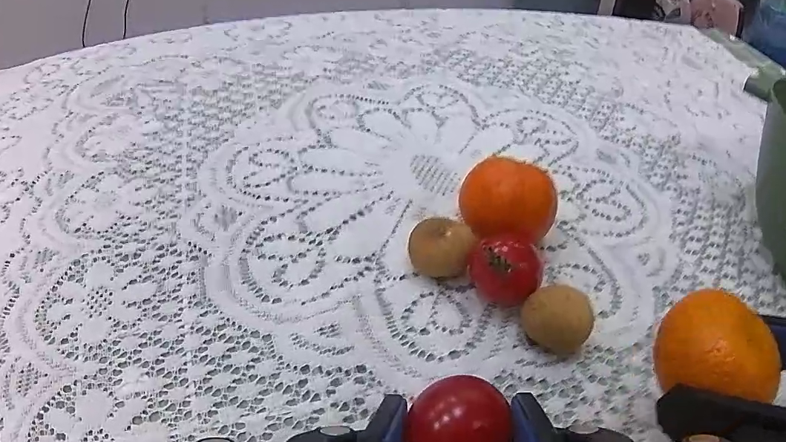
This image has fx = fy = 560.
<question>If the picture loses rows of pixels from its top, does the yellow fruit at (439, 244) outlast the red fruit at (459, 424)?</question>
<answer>No.</answer>
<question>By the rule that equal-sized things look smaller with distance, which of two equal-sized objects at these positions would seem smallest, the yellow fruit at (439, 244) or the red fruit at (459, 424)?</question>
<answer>The yellow fruit.</answer>
